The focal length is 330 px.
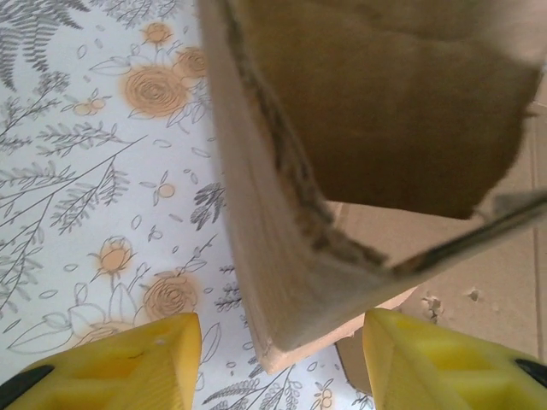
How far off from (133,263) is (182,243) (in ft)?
0.092

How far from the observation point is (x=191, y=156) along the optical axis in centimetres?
21.6

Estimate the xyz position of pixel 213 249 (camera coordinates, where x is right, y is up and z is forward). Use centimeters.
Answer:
(-3.7, -2.6, 19.5)

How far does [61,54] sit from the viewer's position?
0.732ft

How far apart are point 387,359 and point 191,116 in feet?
0.657

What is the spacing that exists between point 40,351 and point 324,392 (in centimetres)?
14.2

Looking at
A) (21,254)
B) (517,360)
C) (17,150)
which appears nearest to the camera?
(517,360)

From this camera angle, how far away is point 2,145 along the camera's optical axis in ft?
0.620

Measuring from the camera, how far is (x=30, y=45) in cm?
22.0

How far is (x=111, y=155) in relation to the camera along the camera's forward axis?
7.98 inches

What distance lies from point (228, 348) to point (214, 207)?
0.081 metres

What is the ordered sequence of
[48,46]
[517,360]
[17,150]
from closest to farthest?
1. [517,360]
2. [17,150]
3. [48,46]

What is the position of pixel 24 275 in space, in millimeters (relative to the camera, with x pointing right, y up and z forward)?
(-127, -35, 166)

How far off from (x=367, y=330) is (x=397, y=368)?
0.021 metres

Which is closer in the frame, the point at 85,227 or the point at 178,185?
the point at 85,227

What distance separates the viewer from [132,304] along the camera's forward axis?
0.566 ft

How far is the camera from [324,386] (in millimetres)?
179

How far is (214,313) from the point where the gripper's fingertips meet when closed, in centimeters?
9.7

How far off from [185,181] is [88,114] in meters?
0.077

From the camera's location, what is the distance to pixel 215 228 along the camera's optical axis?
200mm

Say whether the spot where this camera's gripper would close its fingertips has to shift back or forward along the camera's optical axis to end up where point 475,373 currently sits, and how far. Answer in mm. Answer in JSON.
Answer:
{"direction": "back", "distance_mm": 34}

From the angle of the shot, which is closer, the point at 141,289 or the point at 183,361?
the point at 183,361

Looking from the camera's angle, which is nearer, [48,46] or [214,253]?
[214,253]

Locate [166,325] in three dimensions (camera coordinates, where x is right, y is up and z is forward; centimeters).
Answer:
(-2.7, -3.0, 8.2)

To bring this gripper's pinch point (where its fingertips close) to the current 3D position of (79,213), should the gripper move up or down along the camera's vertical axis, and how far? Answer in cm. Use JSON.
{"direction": "up", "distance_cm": 3.0}

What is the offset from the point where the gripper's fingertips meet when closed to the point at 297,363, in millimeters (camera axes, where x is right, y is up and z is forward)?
(10, -52, 87)

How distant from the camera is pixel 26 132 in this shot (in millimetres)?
195
